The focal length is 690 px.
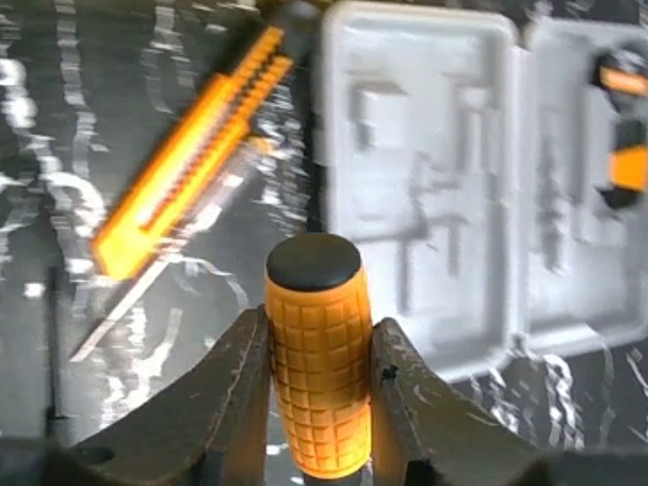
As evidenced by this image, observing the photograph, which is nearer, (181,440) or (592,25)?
(181,440)

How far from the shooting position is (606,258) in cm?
47.3

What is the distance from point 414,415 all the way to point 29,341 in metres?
0.254

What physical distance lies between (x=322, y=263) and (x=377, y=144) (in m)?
0.227

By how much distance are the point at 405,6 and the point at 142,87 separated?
0.453 feet

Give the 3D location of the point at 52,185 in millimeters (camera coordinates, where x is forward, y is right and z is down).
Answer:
(297, -117, -25)

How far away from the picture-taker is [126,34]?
305mm

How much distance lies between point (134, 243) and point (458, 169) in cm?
18.6

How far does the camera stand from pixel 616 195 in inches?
17.82

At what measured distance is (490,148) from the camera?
39.4 cm

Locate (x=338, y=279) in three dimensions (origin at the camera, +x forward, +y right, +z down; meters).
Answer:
(0.129, 0.003, 0.007)

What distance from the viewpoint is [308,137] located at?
0.354 metres

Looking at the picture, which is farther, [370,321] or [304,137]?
[304,137]

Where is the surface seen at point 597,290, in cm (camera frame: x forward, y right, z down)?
(47.3, 18.8, 3.2)

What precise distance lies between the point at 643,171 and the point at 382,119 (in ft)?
0.701

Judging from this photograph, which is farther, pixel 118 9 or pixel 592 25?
pixel 592 25

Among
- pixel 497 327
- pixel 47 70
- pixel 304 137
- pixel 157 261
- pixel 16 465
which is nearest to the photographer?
pixel 16 465

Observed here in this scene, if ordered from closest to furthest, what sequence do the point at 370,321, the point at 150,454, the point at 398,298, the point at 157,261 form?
1. the point at 150,454
2. the point at 370,321
3. the point at 157,261
4. the point at 398,298

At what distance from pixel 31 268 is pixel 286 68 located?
149 mm

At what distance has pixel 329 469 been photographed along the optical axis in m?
0.154

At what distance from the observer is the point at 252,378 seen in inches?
4.12

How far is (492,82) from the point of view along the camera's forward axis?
391mm

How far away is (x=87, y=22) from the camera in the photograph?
29.7 centimetres
